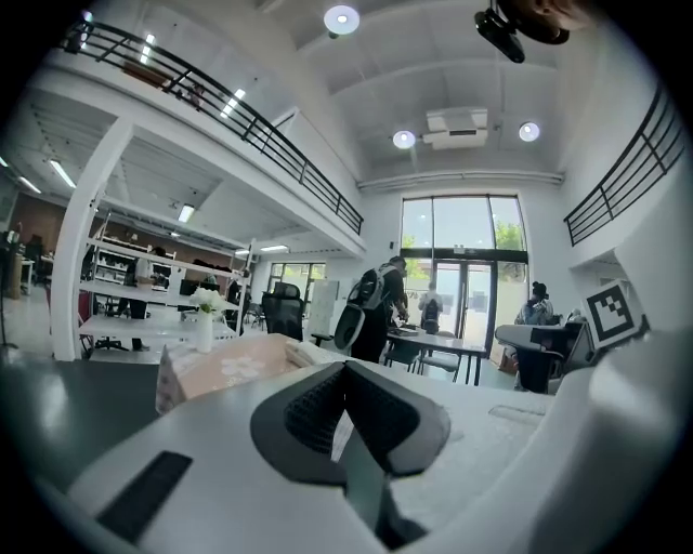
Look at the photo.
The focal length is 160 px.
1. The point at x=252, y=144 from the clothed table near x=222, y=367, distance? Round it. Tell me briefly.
The distance of the point at x=252, y=144 from the clothed table near x=222, y=367 is about 2.8 m.
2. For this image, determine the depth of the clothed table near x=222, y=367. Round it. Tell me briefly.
From the viewpoint of this photo, the clothed table near x=222, y=367 is 0.5 m away.
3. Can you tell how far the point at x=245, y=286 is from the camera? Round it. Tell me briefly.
In camera coordinates, the point at x=245, y=286 has a depth of 2.0 m.
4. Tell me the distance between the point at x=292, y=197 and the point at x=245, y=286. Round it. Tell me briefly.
A string stretched from the point at x=292, y=197 to the point at x=245, y=286 would measure 1.6 m.
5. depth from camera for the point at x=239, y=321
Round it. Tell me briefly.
The point at x=239, y=321 sits 1.9 m from the camera.
